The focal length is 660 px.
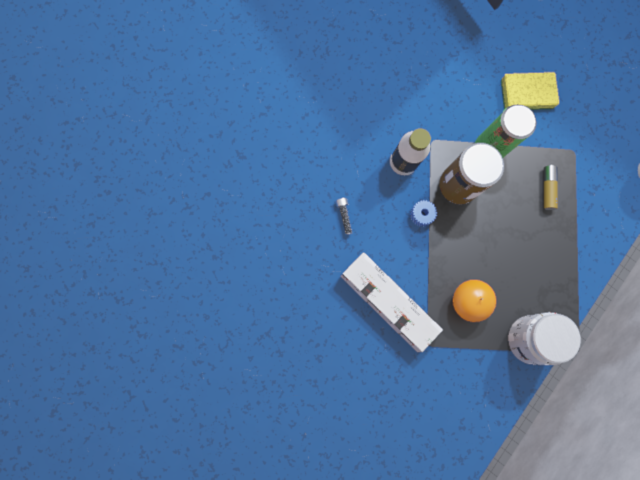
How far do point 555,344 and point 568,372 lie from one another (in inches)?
41.05

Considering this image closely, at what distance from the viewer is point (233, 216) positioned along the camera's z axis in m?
1.039

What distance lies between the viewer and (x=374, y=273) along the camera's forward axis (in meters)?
1.005

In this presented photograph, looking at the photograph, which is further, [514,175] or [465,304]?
[514,175]

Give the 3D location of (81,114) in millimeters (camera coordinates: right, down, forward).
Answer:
(-378, -199, 1047)

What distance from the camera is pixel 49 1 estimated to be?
107.4 cm

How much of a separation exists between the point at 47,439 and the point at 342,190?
1.894ft

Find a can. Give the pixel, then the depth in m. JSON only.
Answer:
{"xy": [471, 173], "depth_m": 0.952}

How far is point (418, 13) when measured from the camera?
1.124 m

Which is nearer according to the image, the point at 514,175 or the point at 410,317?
the point at 410,317

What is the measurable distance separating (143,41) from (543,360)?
796 millimetres

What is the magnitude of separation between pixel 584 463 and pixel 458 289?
2.468 feet

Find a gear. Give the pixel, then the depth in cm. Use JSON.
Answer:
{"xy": [426, 210], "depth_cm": 104.8}

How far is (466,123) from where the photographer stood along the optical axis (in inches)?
43.20

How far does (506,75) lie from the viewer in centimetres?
109.1

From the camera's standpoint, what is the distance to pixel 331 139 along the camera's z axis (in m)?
1.073

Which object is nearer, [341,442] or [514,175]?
[341,442]

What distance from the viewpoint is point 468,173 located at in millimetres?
952

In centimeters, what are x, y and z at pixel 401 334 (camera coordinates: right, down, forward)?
(12.5, 14.5, 101.3)
